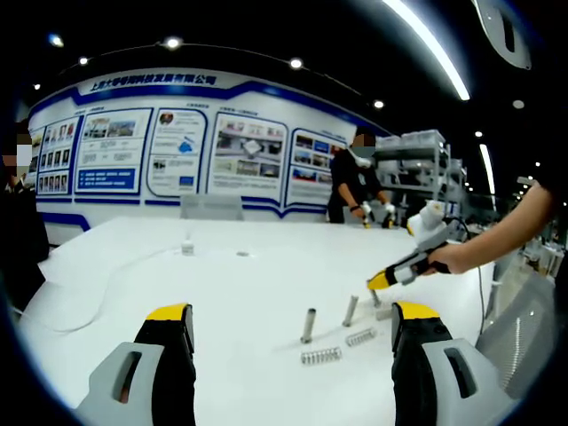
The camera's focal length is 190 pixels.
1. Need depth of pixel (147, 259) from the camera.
~0.391 metres
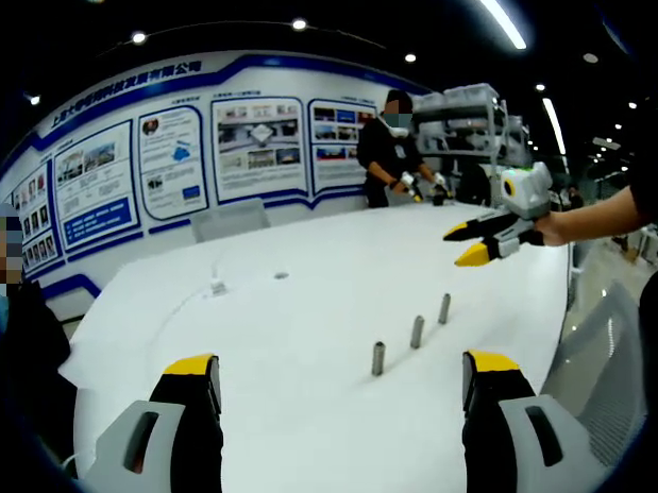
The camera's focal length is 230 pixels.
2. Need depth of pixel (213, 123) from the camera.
~1.698 metres
